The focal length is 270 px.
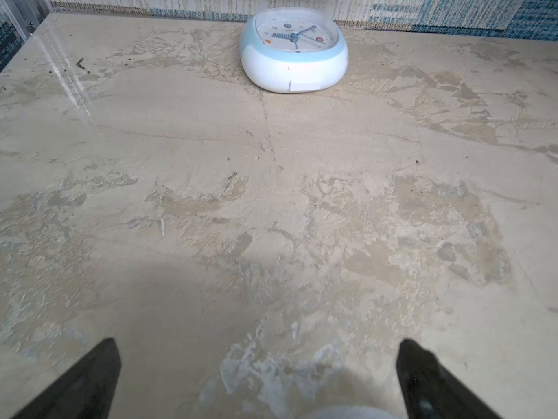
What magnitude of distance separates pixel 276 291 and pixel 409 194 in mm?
128

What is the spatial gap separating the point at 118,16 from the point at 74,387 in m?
0.384

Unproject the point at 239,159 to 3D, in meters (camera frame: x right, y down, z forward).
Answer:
(-0.033, -0.038, 0.218)

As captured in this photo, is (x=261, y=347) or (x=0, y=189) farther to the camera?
(x=0, y=189)

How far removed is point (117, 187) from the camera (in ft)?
0.634

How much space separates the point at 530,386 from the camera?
0.161m

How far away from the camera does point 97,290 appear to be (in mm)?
157

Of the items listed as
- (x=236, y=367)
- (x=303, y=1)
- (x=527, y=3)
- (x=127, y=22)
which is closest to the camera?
(x=236, y=367)

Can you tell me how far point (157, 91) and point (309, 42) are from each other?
0.499ft

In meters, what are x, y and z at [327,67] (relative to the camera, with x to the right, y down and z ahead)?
(0.044, -0.124, 0.254)

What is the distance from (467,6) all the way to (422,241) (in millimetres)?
351

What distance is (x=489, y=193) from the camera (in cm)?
22.8

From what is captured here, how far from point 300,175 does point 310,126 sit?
0.054m

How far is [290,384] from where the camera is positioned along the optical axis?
0.146 meters

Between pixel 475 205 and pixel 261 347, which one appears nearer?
pixel 261 347

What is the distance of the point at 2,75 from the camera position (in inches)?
9.52

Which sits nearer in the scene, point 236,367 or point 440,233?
point 236,367

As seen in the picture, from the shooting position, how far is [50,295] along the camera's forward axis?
6.01 inches

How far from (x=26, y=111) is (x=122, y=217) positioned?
0.147 meters

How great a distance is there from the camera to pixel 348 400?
5.77 inches

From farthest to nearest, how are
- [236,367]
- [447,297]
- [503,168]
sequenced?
[503,168] → [447,297] → [236,367]

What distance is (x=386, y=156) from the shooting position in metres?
0.237

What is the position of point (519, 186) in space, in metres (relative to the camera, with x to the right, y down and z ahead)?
(0.194, -0.018, 0.235)
